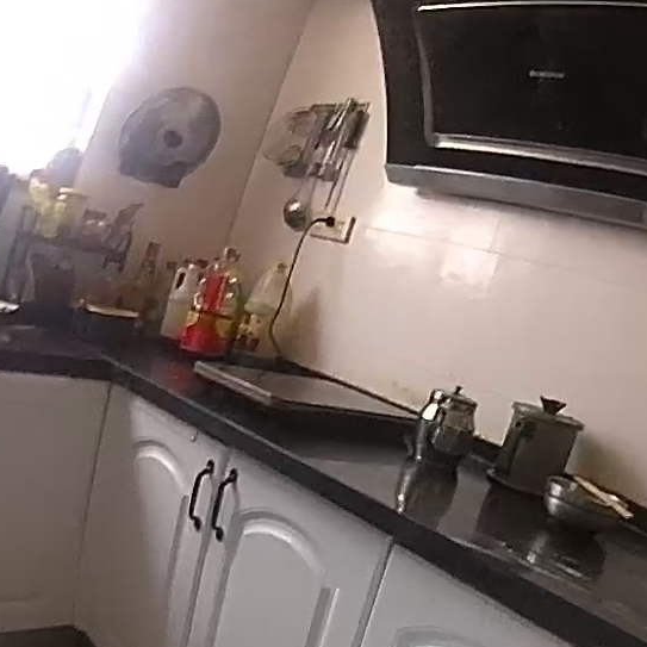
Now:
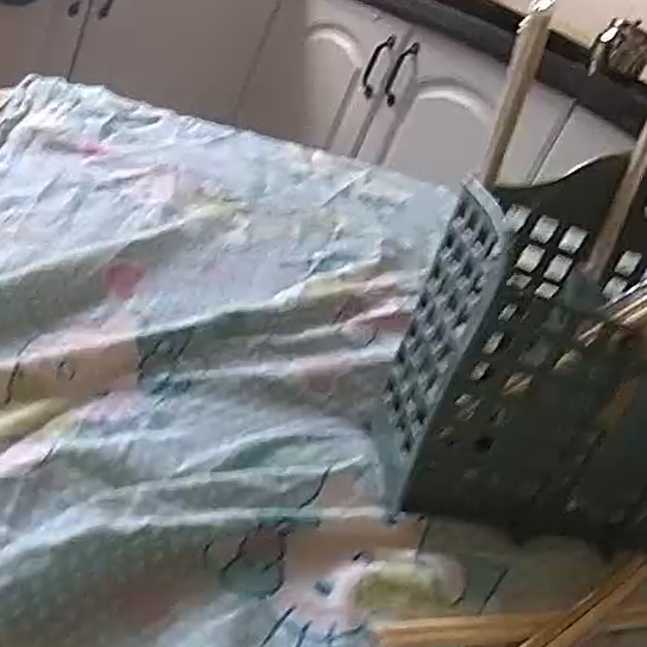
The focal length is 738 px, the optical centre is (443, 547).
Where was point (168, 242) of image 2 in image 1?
out of view
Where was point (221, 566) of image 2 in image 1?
out of view
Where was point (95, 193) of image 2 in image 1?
out of view
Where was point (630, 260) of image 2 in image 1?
out of view
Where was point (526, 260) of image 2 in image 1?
out of view
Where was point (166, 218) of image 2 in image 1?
out of view
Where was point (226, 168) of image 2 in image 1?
out of view
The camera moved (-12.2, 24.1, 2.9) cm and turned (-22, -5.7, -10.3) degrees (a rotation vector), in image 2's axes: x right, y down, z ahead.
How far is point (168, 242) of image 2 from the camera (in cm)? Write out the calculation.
Match in image 1: out of view, so can't triangulate
Estimated depth ≈ 36.2 cm
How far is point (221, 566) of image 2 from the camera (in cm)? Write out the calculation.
Match in image 1: out of view, so can't triangulate
Estimated depth ≈ 23.2 cm
